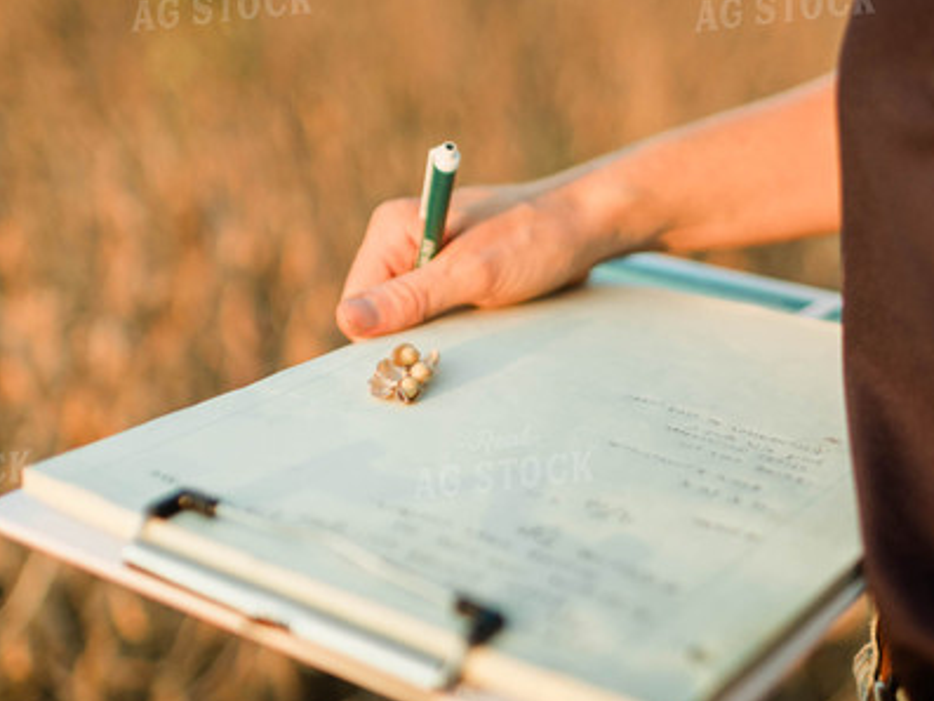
(1) Which is nearer to the camera, would you say: the lined notepad page or the green pen?
A) the lined notepad page
B) the green pen
Solution: A
(2) I'm wondering how far the lined notepad page located at (542,490) is from the metal clipboard clip located at (307,615).
A) 42 mm
B) 85 mm
Solution: B
(3) Range to the metal clipboard clip?
A) 175 mm
B) 379 mm
Solution: B
(4) What's the depth to the clipboard?
A) 362 mm
B) 1054 mm
C) 517 mm
D) 738 mm
Solution: A
